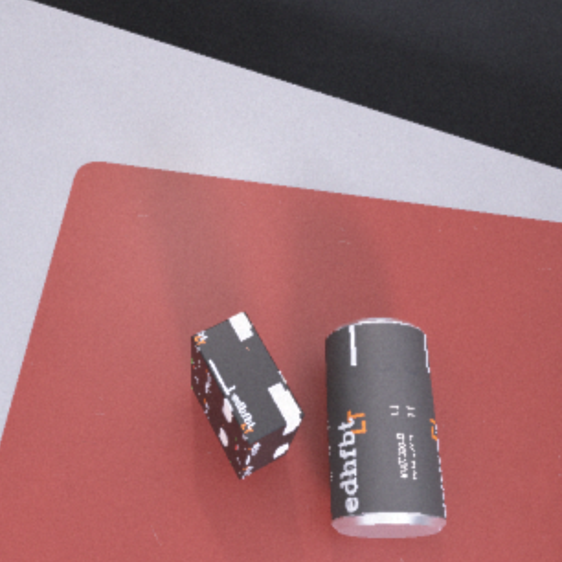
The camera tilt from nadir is 27°.
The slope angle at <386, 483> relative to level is 13°.
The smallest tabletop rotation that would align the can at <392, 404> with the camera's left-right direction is 90°.
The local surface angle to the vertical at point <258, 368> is 90°.
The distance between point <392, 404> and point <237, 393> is 95 mm.
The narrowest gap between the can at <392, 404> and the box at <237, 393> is 23 mm.
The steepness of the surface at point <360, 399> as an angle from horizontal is 34°.
